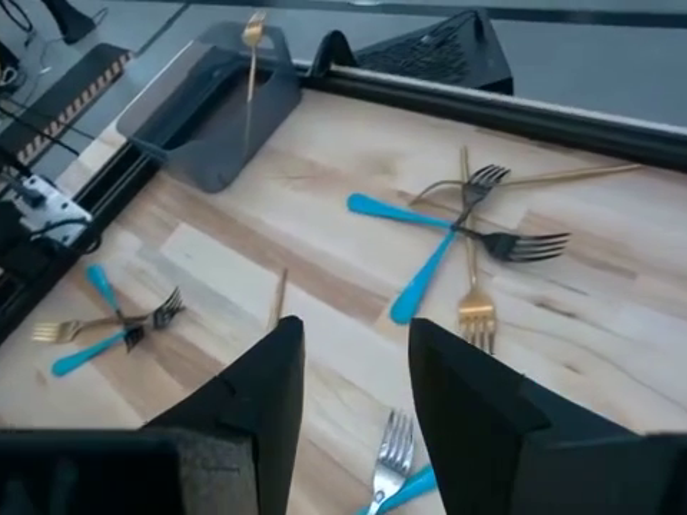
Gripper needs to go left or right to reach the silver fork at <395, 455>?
right
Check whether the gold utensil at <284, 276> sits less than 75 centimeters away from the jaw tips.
yes
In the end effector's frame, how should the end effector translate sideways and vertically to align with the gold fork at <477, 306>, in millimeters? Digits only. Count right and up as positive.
(111, -102)
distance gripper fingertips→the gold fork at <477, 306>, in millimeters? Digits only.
270
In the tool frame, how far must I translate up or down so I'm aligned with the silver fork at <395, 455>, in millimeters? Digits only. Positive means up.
-185
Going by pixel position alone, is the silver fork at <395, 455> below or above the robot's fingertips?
below
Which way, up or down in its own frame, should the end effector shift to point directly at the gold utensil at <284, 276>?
down
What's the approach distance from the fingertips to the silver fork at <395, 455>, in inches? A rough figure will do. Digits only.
6
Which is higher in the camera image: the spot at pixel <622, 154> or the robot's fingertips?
the spot at pixel <622, 154>
